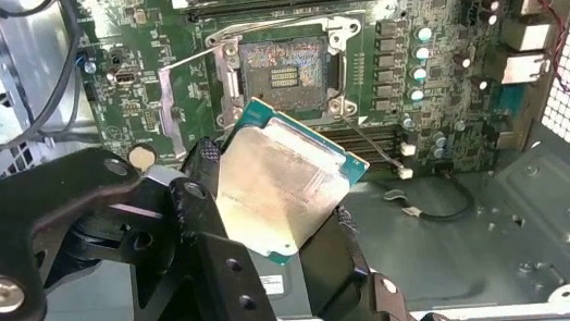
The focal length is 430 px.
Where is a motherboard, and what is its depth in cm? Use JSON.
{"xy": [391, 57], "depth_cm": 28.7}
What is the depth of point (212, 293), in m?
0.077
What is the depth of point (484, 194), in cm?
30.6
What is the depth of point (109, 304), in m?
0.259
